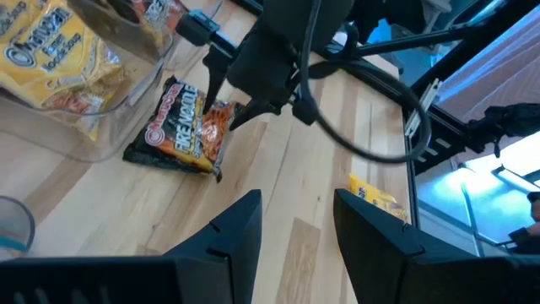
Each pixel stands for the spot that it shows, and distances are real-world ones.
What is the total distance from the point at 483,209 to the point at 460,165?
1.359 feet

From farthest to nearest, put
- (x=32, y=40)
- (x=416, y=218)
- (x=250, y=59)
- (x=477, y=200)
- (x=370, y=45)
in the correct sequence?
(x=477, y=200) > (x=370, y=45) > (x=416, y=218) > (x=32, y=40) > (x=250, y=59)

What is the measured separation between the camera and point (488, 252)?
6.567 feet

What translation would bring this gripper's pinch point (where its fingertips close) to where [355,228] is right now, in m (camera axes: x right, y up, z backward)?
(0.015, -0.003, 0.026)

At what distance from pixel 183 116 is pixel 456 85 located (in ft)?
9.642

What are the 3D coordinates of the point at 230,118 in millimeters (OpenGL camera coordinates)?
(-59, 52, -389)

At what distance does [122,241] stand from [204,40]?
0.762ft

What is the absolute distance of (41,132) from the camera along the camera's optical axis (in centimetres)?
31.5

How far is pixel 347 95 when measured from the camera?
642 mm

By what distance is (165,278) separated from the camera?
0.116 feet

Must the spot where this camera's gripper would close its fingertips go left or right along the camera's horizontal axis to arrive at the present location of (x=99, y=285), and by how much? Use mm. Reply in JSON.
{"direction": "left", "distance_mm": 33}

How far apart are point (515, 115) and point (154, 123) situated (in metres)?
0.825

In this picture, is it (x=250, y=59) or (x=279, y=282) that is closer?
(x=250, y=59)

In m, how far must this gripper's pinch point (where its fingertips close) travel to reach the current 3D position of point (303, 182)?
0.338

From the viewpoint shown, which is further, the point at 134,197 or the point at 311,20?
the point at 134,197

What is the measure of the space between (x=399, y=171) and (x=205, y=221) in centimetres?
42.5

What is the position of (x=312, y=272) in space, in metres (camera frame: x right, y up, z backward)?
(0.054, -0.159, -0.369)

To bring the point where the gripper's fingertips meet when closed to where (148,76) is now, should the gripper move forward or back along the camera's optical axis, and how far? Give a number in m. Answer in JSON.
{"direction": "forward", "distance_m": 0.180}

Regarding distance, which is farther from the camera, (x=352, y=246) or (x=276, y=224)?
(x=276, y=224)

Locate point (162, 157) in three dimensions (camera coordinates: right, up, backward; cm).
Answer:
(-13.8, -0.3, -34.1)

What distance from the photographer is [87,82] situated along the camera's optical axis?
313 millimetres

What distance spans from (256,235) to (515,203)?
3427 mm

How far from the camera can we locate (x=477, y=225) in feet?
6.949

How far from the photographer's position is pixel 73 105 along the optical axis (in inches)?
11.79

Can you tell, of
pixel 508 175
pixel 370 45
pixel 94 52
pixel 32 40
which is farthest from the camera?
pixel 508 175

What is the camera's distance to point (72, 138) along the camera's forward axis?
0.325 metres

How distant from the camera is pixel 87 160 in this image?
0.319 metres
